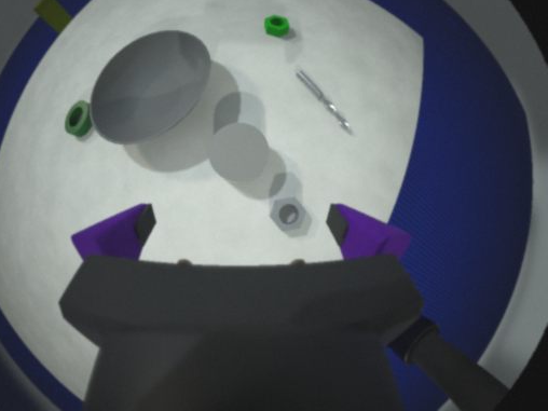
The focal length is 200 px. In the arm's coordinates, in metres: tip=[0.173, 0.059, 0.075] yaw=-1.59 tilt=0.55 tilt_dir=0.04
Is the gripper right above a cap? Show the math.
Cap: pixel (238, 153)
Where the gripper would land: (244, 208)
Gap right in the image ≈ -0.005 m
Gap up in the image ≈ 0.052 m
Image right, in the arm's axes = (cos(yaw), sin(yaw)) = (cos(-1.59), sin(-1.59)) = (-0.019, -1.000)
Image up, in the arm's axes = (-sin(yaw), cos(yaw)) = (1.000, -0.019)
Move = gap right × image right + gap up × image up = -0.005 × (-0.019, -1.000) + 0.052 × (1.000, -0.019) = (0.052, 0.004) m
New position = tip + move = (0.173, 0.059) + (0.052, 0.004) = (0.225, 0.063) m
Length of the move = √(0.052² + 0.004²) = 0.052 m
Lined up (within 0.02 m)? 0.052 ≥ 0.02, so no
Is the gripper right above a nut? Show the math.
Nut: pixel (298, 214)
Where the gripper would land: (244, 208)
Gap right in the image ≈ 0.054 m
Gap up in the image ≈ -0.005 m
Image right, in the arm's axes = (cos(yaw), sin(yaw)) = (cos(-1.59), sin(-1.59)) = (-0.019, -1.000)
Image up, in the arm's axes = (-sin(yaw), cos(yaw)) = (1.000, -0.019)
Move = gap right × image right + gap up × image up = 0.054 × (-0.019, -1.000) + (-0.005) × (1.000, -0.019) = (-0.006, -0.054) m
New position = tip + move = (0.173, 0.059) + (-0.006, -0.054) = (0.167, 0.005) m
Length of the move = √((-0.006)² + (-0.054)²) = 0.054 m
Lined up (within 0.02 m)? 0.054 ≥ 0.02, so no
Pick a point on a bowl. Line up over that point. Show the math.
Bowl: pixel (149, 86)
Where the gripper would land: (244, 208)
Gap right in the image ≈ -0.126 m
Gap up in the image ≈ 0.156 m
Image right, in the arm's axes = (cos(yaw), sin(yaw)) = (cos(-1.59), sin(-1.59)) = (-0.019, -1.000)
Image up, in the arm's axes = (-sin(yaw), cos(yaw)) = (1.000, -0.019)
Move = gap right × image right + gap up × image up = -0.126 × (-0.019, -1.000) + 0.156 × (1.000, -0.019) = (0.158, 0.123) m
New position = tip + move = (0.173, 0.059) + (0.158, 0.123) = (0.331, 0.182) m
Length of the move = √(0.158² + 0.123²) = 0.200 m
Lined up to begin with (within 0.02 m)? 0.200 ≥ 0.02, so no
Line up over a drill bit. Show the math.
Drill bit: pixel (318, 95)
Where the gripper would land: (244, 208)
Gap right in the image ≈ 0.087 m
Gap up in the image ≈ 0.133 m
Image right, in the arm's axes = (cos(yaw), sin(yaw)) = (cos(-1.59), sin(-1.59)) = (-0.019, -1.000)
Image up, in the arm's axes = (-sin(yaw), cos(yaw)) = (1.000, -0.019)
Move = gap right × image right + gap up × image up = 0.087 × (-0.019, -1.000) + 0.133 × (1.000, -0.019) = (0.131, -0.090) m
New position = tip + move = (0.173, 0.059) + (0.131, -0.090) = (0.304, -0.031) m
Length of the move = √(0.131² + (-0.090)²) = 0.159 m
Lined up to begin with (within 0.02 m)? 0.159 ≥ 0.02, so no
